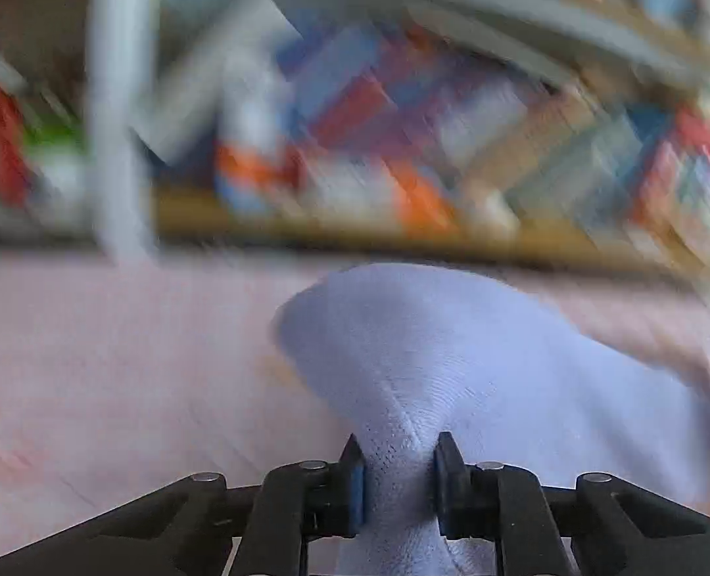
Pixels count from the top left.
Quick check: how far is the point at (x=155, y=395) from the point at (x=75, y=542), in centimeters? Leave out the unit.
26.0

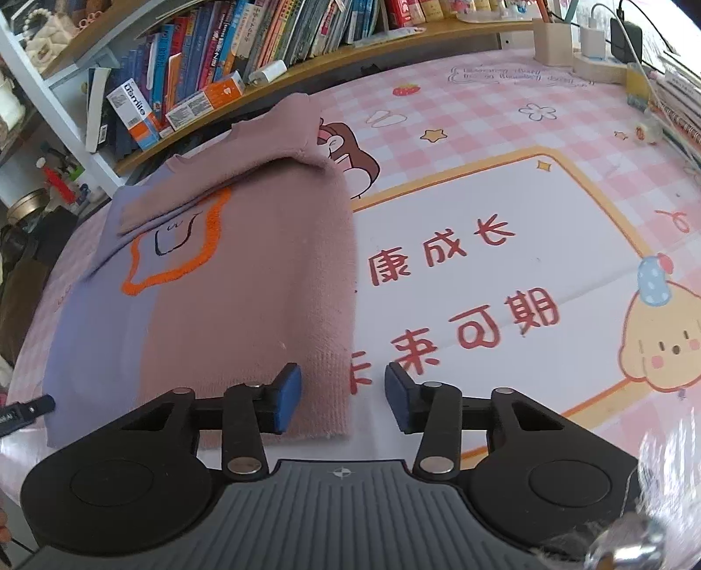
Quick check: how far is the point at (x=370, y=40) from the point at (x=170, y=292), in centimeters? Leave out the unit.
49.6

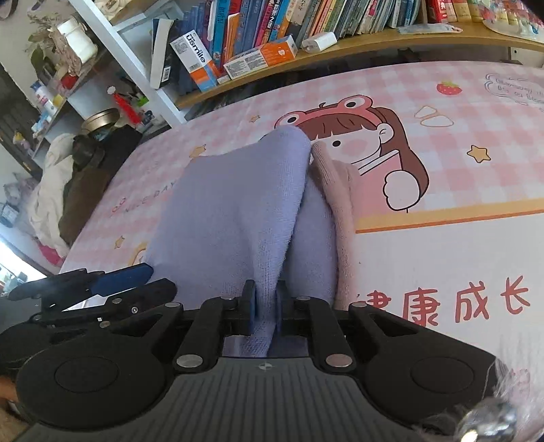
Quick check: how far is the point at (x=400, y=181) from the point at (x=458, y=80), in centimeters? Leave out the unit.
23.0

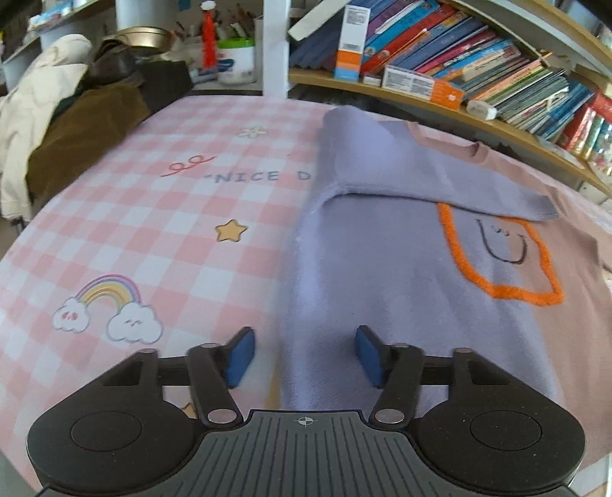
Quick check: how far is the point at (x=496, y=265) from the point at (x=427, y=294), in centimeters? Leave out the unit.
7.6

